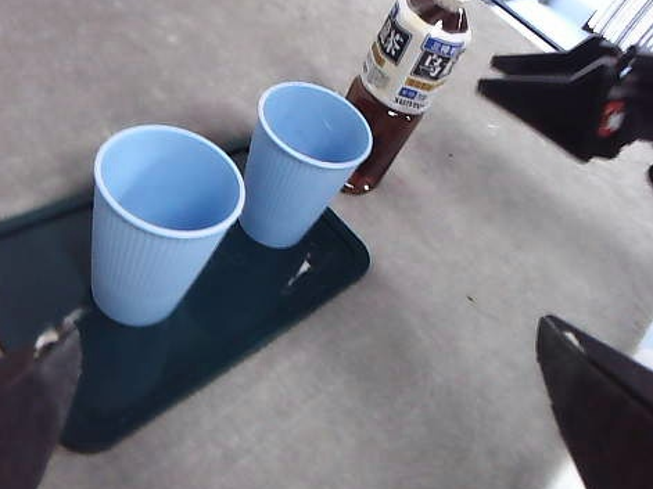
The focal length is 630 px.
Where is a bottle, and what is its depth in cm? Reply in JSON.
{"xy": [418, 46], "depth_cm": 46.1}
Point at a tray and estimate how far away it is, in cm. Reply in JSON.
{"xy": [254, 290], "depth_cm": 45.3}
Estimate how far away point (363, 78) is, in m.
0.51
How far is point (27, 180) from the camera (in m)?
0.45
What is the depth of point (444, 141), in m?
0.69
